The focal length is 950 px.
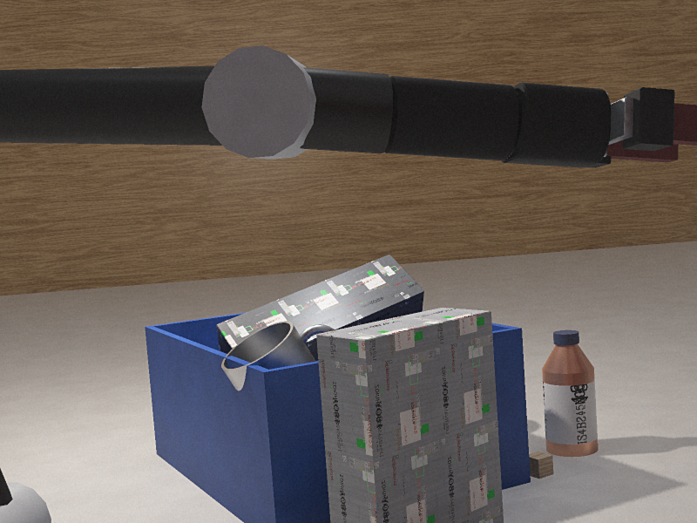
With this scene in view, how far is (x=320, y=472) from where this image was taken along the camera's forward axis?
0.913m

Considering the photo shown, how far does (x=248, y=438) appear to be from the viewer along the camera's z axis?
935mm

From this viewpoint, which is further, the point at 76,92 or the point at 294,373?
the point at 294,373

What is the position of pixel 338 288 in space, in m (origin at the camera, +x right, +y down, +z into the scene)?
(-0.012, 0.032, 1.092)

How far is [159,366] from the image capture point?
1.192 metres

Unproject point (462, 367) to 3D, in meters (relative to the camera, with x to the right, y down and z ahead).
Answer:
(0.104, 0.097, 0.870)

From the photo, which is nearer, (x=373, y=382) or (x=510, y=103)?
(x=510, y=103)

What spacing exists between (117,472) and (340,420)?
0.470m

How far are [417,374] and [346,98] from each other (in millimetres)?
350

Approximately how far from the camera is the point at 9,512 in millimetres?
682

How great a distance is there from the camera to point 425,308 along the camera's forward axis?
7.889ft

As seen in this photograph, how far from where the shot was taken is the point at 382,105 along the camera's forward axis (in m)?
0.549

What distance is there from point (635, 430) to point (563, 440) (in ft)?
0.467

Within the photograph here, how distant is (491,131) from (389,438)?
0.340 metres

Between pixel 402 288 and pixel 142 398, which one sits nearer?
pixel 402 288

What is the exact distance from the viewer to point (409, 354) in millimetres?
823

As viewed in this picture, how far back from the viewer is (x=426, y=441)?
840mm
